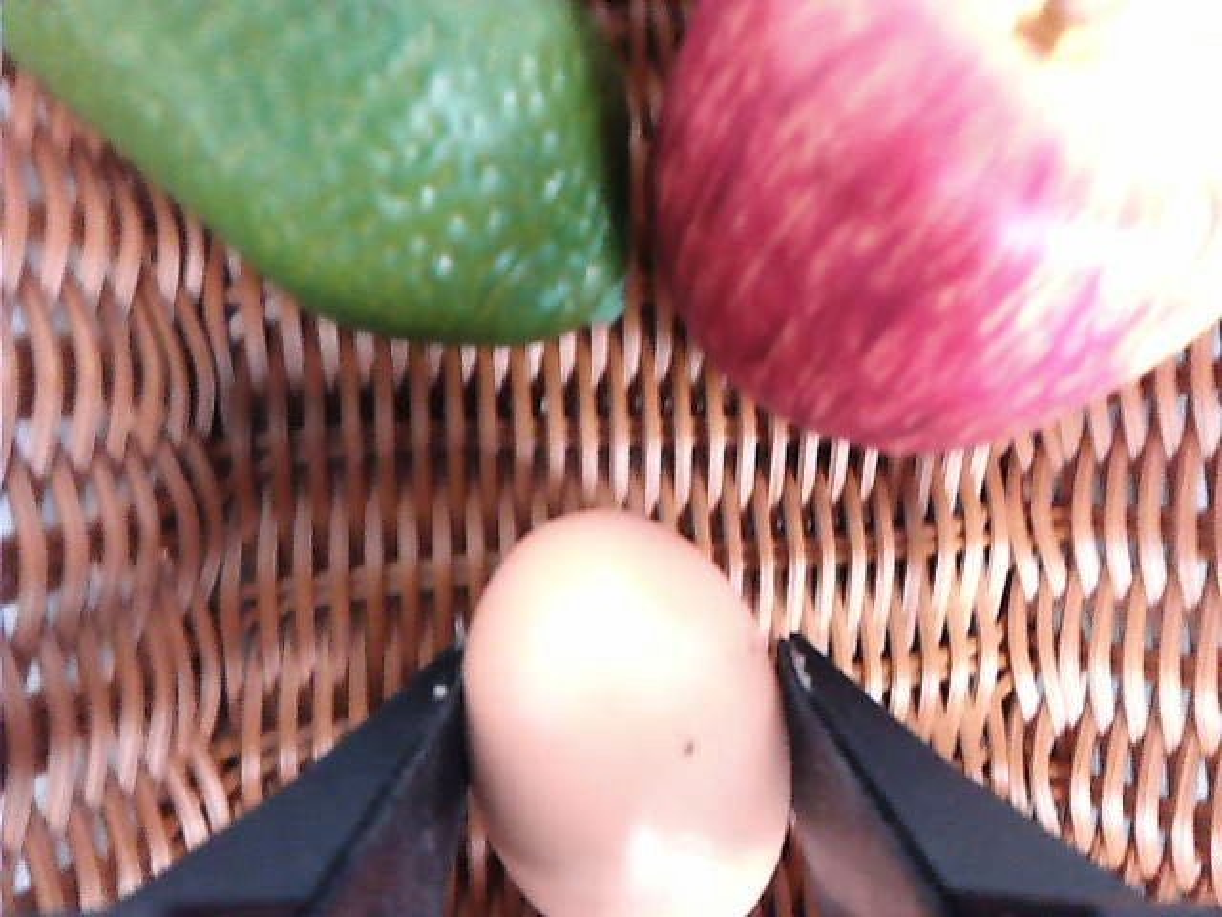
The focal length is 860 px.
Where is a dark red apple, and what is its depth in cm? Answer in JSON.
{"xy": [940, 211], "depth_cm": 7.7}
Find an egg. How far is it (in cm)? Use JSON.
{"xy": [625, 721], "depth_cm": 10.1}
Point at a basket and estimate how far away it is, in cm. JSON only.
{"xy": [264, 505], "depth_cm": 13.5}
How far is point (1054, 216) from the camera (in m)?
0.076
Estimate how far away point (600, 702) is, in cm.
10.2
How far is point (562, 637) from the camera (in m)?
0.104
